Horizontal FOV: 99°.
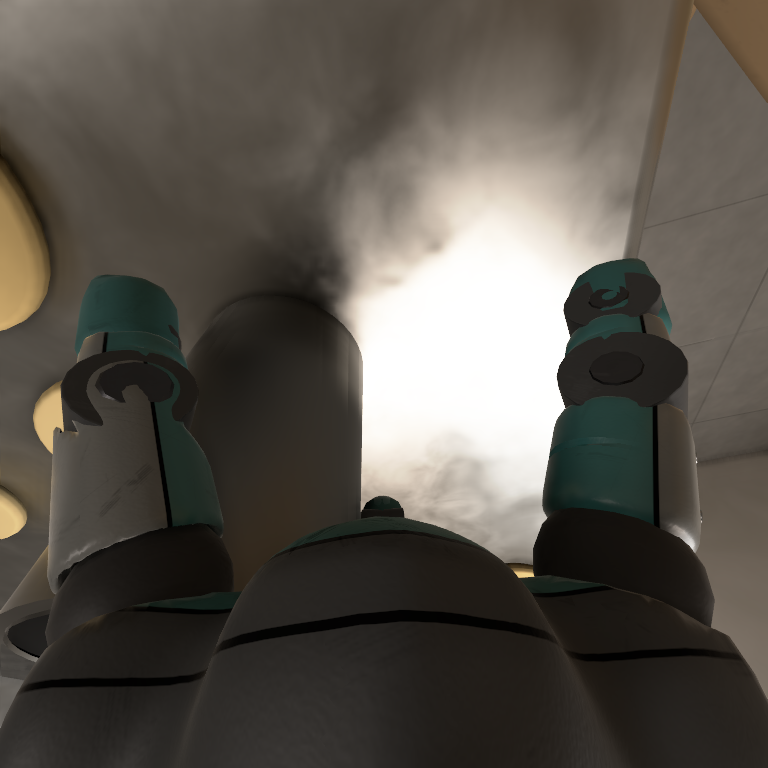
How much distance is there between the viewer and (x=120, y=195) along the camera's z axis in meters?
0.184

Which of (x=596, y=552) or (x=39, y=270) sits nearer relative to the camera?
(x=596, y=552)

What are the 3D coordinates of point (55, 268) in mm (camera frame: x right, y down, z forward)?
(-208, -73, 208)

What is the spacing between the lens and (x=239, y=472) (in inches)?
4.72

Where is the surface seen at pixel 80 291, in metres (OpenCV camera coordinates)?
(-0.201, -0.061, 0.218)

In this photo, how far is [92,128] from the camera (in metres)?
0.165

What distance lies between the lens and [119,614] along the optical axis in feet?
0.140

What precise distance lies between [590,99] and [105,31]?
8.92 inches

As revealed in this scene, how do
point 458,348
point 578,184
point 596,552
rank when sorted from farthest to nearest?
point 458,348, point 578,184, point 596,552

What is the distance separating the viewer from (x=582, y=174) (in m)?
0.185

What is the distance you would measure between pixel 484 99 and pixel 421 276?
0.093 meters

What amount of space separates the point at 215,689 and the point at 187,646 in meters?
0.020

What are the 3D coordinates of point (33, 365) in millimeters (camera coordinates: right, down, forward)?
(-271, -14, 254)

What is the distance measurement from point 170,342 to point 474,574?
0.087 metres

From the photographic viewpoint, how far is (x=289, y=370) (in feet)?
0.559

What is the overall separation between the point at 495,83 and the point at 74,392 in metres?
0.209

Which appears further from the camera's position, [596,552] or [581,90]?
[581,90]

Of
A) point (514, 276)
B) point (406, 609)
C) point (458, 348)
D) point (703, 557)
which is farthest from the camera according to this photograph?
point (703, 557)

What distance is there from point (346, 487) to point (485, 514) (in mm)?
337

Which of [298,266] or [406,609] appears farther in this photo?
[298,266]

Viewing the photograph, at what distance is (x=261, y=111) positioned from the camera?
0.163 m

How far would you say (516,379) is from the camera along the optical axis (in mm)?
282

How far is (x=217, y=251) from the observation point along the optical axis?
0.205 metres
